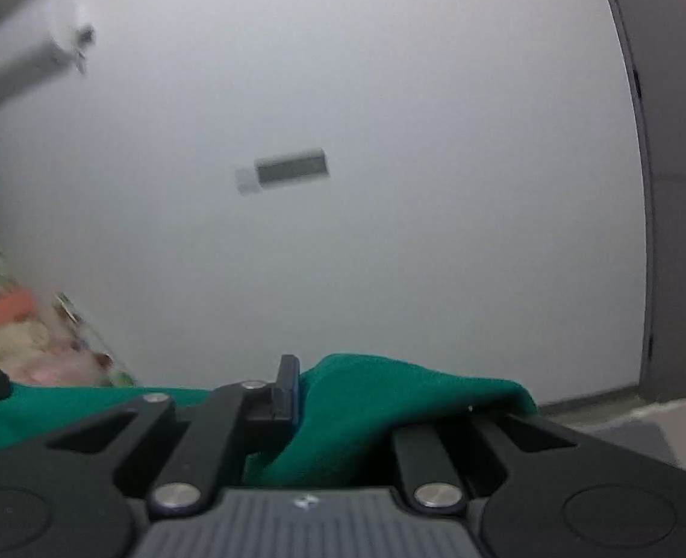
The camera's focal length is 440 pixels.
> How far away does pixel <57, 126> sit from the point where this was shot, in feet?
5.4 ft.
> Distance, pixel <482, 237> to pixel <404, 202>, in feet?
1.0 ft.
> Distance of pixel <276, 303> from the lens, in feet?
5.6 ft.
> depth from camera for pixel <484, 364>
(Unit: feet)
5.5 ft.
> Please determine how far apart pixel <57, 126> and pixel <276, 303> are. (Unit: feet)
4.2 ft.
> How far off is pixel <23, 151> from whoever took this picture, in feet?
5.6 ft.
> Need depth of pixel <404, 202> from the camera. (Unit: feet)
5.2 ft.
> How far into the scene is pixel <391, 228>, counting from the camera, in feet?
5.3 ft.
